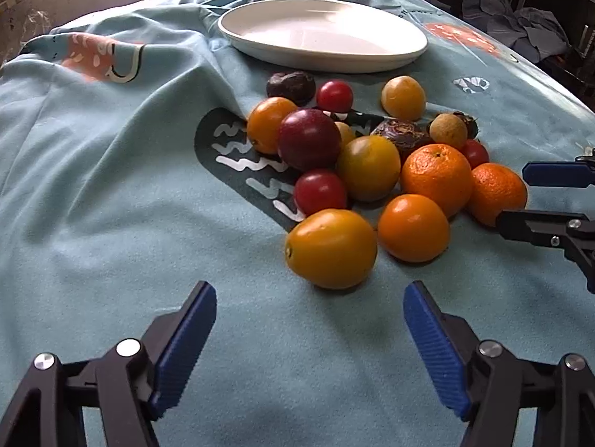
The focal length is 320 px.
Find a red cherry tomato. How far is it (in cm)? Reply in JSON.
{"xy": [318, 189], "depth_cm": 17.1}
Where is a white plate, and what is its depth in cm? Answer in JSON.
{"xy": [318, 35], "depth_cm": 37.7}
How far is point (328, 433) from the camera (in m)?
0.105
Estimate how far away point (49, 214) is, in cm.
16.0
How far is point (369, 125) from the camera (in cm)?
25.0
